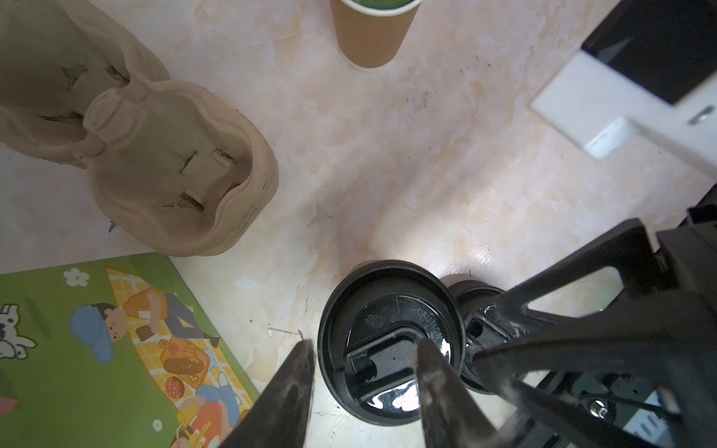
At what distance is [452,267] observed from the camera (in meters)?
0.27

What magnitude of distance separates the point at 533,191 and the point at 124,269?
389 millimetres

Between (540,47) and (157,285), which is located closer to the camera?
(157,285)

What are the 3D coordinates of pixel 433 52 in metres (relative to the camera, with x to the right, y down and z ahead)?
(0.077, -0.164, 0.272)

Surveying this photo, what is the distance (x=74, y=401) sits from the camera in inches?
5.11

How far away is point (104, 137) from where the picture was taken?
17.3 cm

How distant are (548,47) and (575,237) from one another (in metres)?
0.20

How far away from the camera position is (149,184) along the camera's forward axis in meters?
0.20

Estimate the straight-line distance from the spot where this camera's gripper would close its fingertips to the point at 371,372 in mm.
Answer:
49

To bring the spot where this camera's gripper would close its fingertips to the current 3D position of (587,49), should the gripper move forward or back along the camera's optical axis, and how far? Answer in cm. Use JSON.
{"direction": "back", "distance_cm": 1.7}

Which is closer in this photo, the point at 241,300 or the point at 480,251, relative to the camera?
the point at 241,300

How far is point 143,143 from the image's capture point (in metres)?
0.18

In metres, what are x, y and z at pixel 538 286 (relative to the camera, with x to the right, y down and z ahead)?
(0.100, 0.039, 0.142)

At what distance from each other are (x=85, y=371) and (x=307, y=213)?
17.4 cm

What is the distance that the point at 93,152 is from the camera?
0.570 feet

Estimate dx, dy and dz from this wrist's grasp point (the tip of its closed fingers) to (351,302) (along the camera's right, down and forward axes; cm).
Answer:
(-0.5, -0.4, 4.8)

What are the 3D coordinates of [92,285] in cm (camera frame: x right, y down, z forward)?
(-18.4, 4.6, 17.1)

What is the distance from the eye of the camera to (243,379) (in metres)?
0.24

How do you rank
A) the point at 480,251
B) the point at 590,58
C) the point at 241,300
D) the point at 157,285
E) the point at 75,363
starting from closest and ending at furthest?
the point at 590,58 < the point at 75,363 < the point at 157,285 < the point at 241,300 < the point at 480,251

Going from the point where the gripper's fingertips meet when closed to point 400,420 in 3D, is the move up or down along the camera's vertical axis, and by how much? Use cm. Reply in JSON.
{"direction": "down", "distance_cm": 5.4}

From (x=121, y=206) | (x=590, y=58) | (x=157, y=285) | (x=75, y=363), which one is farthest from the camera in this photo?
(x=157, y=285)

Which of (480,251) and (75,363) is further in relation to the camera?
(480,251)

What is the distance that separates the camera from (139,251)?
0.796ft

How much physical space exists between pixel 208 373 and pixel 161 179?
0.508 feet

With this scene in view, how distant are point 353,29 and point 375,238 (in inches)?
6.85

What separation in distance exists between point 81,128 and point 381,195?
260mm

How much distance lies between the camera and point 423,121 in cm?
26.9
